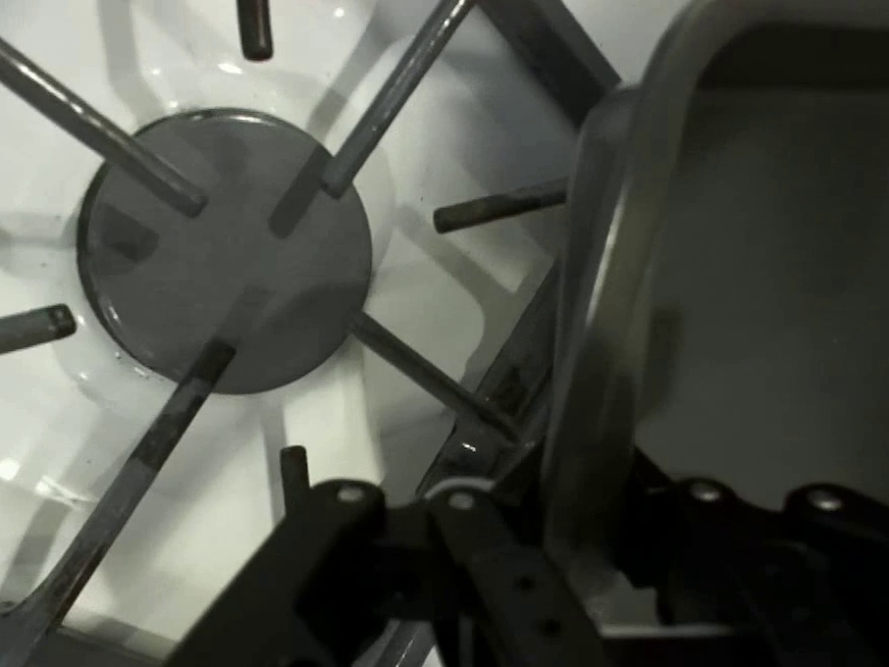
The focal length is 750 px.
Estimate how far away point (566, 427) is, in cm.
12.6
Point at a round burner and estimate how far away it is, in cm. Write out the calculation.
Pixel: (226, 254)
Edge pixels: (81, 206), (368, 291)
Size in the image = sqrt((368 - 81)**2 + (291 - 206)**2) = 299 px
True size ~ 8.3 cm
Depth = focal length * true size / size in the image = 750 * 8.3 / 299 = 20.8 cm
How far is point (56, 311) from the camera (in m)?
0.168
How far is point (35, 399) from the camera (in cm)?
21.7
